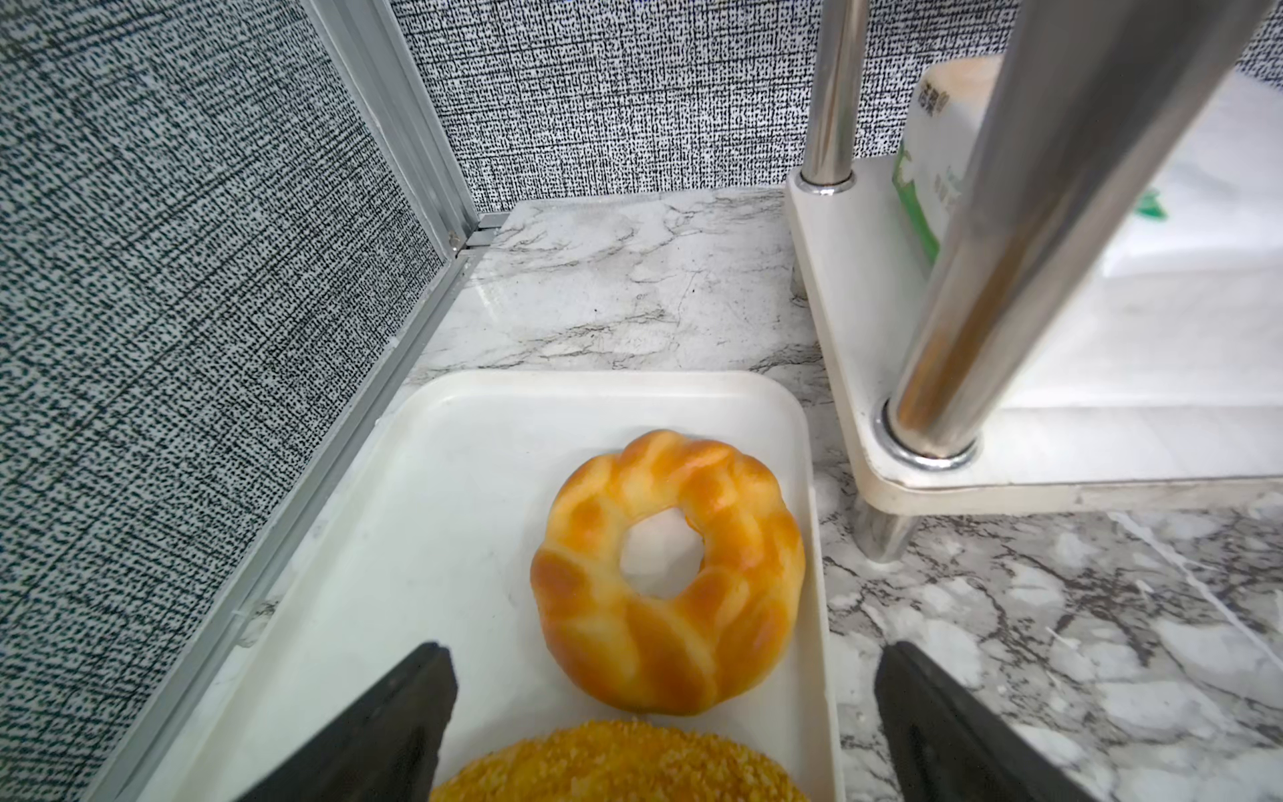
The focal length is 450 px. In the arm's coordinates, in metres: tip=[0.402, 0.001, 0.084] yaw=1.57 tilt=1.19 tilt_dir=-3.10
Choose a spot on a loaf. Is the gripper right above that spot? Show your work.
Loaf: pixel (617, 760)
Spot straight below the gripper: (675, 712)
Gap right in the image: about -0.015 m
Gap up in the image: about -0.013 m
Image right, in the arm's axes = (cos(yaw), sin(yaw)) = (cos(1.57), sin(1.57)) = (0.001, 1.000)
Image up, in the arm's axes = (-sin(yaw), cos(yaw)) = (-1.000, 0.001)
Move = gap right * image right + gap up * image up = -0.015 * (0.001, 1.000) + (-0.013) * (-1.000, 0.001) = (0.013, -0.015) m
Target = tip + move = (0.402, 0.001) + (0.013, -0.015) = (0.415, -0.014) m
Length of the move = sqrt(0.013^2 + (-0.015)^2) = 0.01985 m
Lined up (within 0.02 m)? 0.01985 < 0.02, so yes
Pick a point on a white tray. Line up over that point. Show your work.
White tray: pixel (452, 485)
Spot straight below the gripper: (675, 712)
Gap right in the image: about -0.111 m
Gap up in the image: about 0.097 m
Image right, in the arm's axes = (cos(yaw), sin(yaw)) = (cos(1.57), sin(1.57)) = (0.001, 1.000)
Image up, in the arm's axes = (-sin(yaw), cos(yaw)) = (-1.000, 0.001)
Move = gap right * image right + gap up * image up = -0.111 * (0.001, 1.000) + 0.097 * (-1.000, 0.001) = (-0.097, -0.111) m
Target = tip + move = (0.402, 0.001) + (-0.097, -0.111) = (0.305, -0.110) m
Length of the move = sqrt((-0.097)^2 + (-0.111)^2) = 0.147 m
Lined up to begin with (within 0.02 m)? 0.147 >= 0.02, so no
